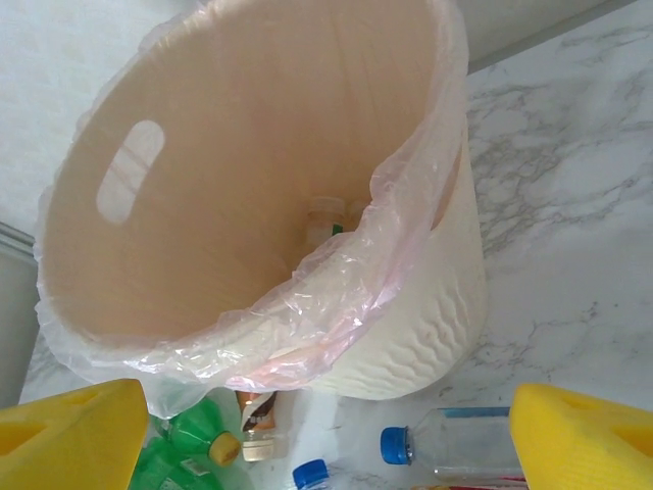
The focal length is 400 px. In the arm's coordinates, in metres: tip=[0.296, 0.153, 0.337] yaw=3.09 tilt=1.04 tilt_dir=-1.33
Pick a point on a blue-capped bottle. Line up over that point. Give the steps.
Blue-capped bottle: at (463, 444)
Going straight down, the gripper lands at: (493, 464)
Error right in the picture ≈ -0.023 m
Error up in the picture ≈ 0.017 m
Picture right, in the arm's axes = (cos(yaw), sin(yaw)) = (cos(3.09), sin(3.09)) = (-0.999, 0.052)
Picture up, in the arm's axes = (-sin(yaw), cos(yaw)) = (-0.052, -0.999)
Move = error right * picture right + error up * picture up = -0.023 * (-0.999, 0.052) + 0.017 * (-0.052, -0.999) = (0.022, -0.018) m
Goal = tip + move = (0.296, 0.153) + (0.022, -0.018) = (0.318, 0.135) m
Length of the move = sqrt(0.022^2 + (-0.018)^2) = 0.028 m
Already lined up (within 0.02 m)? 0.028 >= 0.02, so no
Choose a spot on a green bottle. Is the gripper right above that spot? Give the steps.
Green bottle: at (196, 433)
Going straight down, the gripper lands at: (493, 464)
Error right in the picture ≈ -0.293 m
Error up in the picture ≈ 0.033 m
Picture right, in the arm's axes = (cos(yaw), sin(yaw)) = (cos(3.09), sin(3.09)) = (-0.999, 0.052)
Picture up, in the arm's axes = (-sin(yaw), cos(yaw)) = (-0.052, -0.999)
Move = error right * picture right + error up * picture up = -0.293 * (-0.999, 0.052) + 0.033 * (-0.052, -0.999) = (0.291, -0.048) m
Goal = tip + move = (0.296, 0.153) + (0.291, -0.048) = (0.587, 0.105) m
Length of the move = sqrt(0.291^2 + (-0.048)^2) = 0.295 m
Lined up (within 0.02 m)? 0.295 >= 0.02, so no
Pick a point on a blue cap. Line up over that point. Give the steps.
Blue cap: at (393, 436)
Going straight down, the gripper lands at: (493, 464)
Error right in the picture ≈ -0.078 m
Error up in the picture ≈ 0.023 m
Picture right, in the arm's axes = (cos(yaw), sin(yaw)) = (cos(3.09), sin(3.09)) = (-0.999, 0.052)
Picture up, in the arm's axes = (-sin(yaw), cos(yaw)) = (-0.052, -0.999)
Move = error right * picture right + error up * picture up = -0.078 * (-0.999, 0.052) + 0.023 * (-0.052, -0.999) = (0.077, -0.027) m
Goal = tip + move = (0.296, 0.153) + (0.077, -0.027) = (0.373, 0.126) m
Length of the move = sqrt(0.077^2 + (-0.027)^2) = 0.082 m
Already lined up (within 0.02 m)? 0.082 >= 0.02, so no
